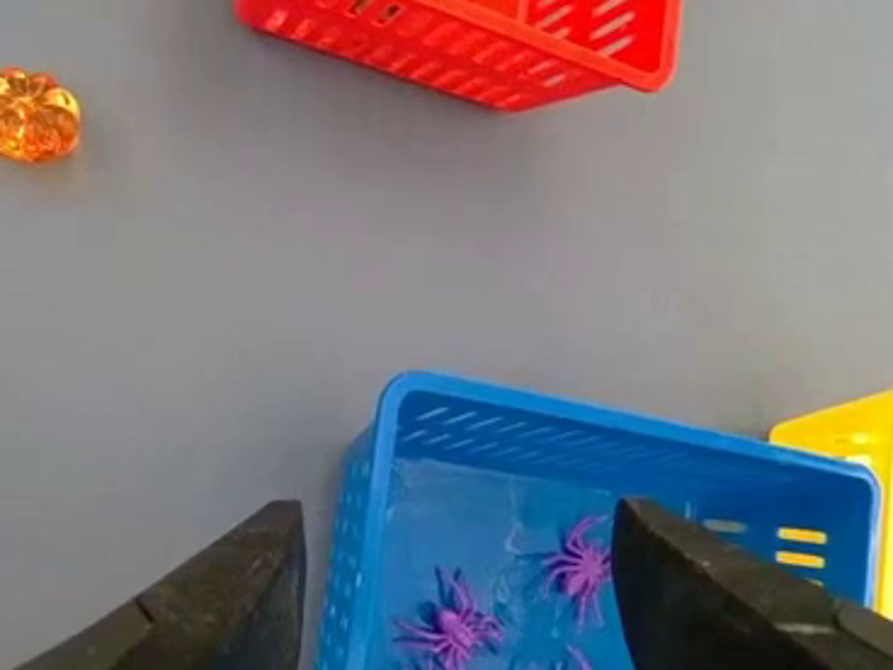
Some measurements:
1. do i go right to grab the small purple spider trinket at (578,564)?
Yes.
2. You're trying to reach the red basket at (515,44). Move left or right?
Right.
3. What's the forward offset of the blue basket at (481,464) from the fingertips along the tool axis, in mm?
113 millimetres.
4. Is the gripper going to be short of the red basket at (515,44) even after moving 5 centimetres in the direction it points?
Yes.
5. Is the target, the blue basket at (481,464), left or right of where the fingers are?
Right.
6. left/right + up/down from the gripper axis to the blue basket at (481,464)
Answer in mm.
18 millimetres right, 37 millimetres down.
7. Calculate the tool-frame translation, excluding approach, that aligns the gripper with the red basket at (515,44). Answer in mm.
22 millimetres right, 73 millimetres up.
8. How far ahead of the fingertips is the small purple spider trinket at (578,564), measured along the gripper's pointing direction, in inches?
4.6 inches.
